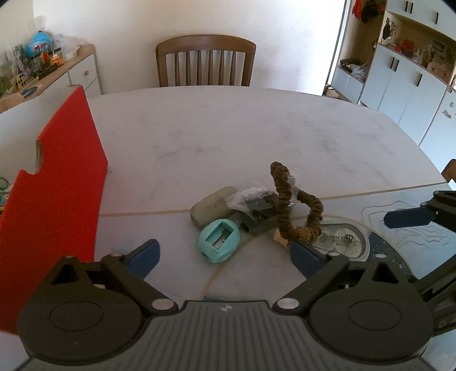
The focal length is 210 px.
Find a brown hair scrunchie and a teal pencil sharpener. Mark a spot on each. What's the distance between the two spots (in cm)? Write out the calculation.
Brown hair scrunchie: at (309, 232), depth ≈ 15.5 cm
Teal pencil sharpener: at (219, 240), depth ≈ 16.7 cm
Offset in the image plane ≈ 7.1 cm
Depth offset = 16.7 − 15.5 = 1.2 cm
Total distance = √(offset in the image plane² + depth offset²) = √(7.1² + 1.2²) = 7.2 cm
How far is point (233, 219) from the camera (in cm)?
18.5
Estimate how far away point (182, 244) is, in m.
0.178
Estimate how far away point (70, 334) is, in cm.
3.7
